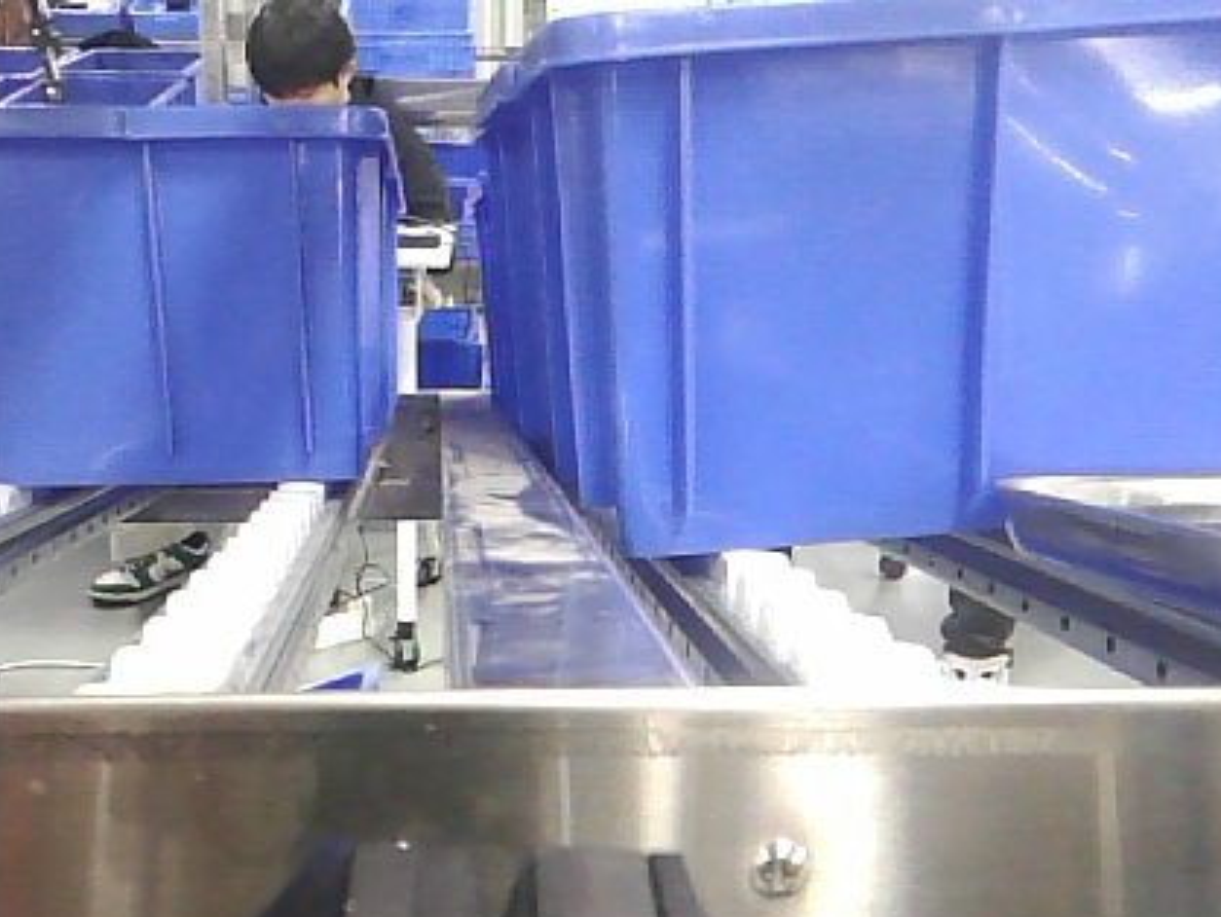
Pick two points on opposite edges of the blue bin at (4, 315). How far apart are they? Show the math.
Real size ≈ 16.9 cm
Endpoints: (2, 109), (6, 480)
Size in pixels = sqrt((6 - 2)^2 + (480 - 109)^2) = 371 px
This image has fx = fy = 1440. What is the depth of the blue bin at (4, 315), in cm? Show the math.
Depth = focal length * real size / size in pixels = 1440 * 16.9 / 371 = 65.6 cm
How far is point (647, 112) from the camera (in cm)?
45.0
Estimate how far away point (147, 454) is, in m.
0.70
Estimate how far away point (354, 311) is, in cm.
70.2
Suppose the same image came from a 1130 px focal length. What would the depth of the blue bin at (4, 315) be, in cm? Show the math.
Depth = focal length * real size / size in pixels = 1130 * 16.9 / 371 = 51.5 cm
